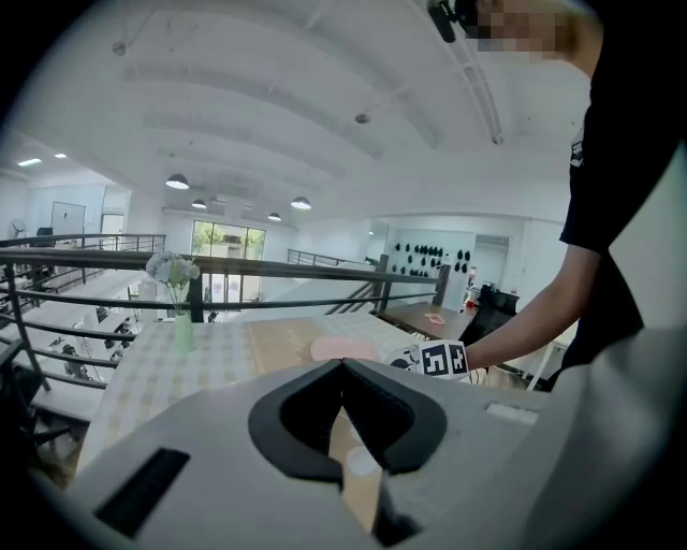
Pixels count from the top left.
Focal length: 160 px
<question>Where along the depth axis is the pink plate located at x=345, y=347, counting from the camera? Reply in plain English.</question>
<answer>Its depth is about 0.62 meters.</answer>
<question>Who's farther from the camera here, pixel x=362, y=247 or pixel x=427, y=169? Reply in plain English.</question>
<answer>Pixel x=362, y=247 is further.</answer>
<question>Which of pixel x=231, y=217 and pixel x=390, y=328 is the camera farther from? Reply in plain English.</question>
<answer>Looks like pixel x=231, y=217.</answer>
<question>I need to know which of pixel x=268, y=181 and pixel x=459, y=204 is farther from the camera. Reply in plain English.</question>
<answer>I'd go with pixel x=268, y=181.</answer>
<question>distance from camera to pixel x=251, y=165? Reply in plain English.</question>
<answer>The depth is 3.27 meters.</answer>
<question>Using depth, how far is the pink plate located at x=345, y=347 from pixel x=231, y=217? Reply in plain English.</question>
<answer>That's roughly 5.63 meters.</answer>
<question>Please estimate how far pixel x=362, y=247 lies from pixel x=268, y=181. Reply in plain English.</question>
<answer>My estimate is 3.21 meters.</answer>
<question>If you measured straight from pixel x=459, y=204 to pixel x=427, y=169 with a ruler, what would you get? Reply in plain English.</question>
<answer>Roughly 0.95 meters.</answer>
